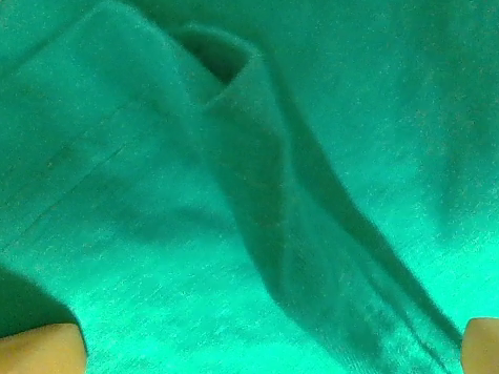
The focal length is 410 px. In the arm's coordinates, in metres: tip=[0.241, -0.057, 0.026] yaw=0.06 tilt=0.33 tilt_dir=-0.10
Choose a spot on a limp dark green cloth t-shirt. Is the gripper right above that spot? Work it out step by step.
Limp dark green cloth t-shirt: at (268, 160)
Going straight down, the gripper lands at: (257, 307)
Offset right in the image ≈ 0.002 m
Offset up in the image ≈ 0.041 m
Image right, in the arm's axes = (cos(yaw), sin(yaw)) = (cos(0.06), sin(0.06)) = (0.998, 0.060)
Image up, in the arm's axes = (-sin(yaw), cos(yaw)) = (-0.060, 0.998)
Move = offset right × image right + offset up × image up = 0.002 × (0.998, 0.060) + 0.041 × (-0.060, 0.998) = (0.000, 0.041) m
Goal = tip + move = (0.241, -0.057) + (0.000, 0.041) = (0.241, -0.016) m
Distance to move = √(0.000² + 0.041²) = 0.041 m
Lined up (within 0.02 m)? 0.041 ≥ 0.02, so no
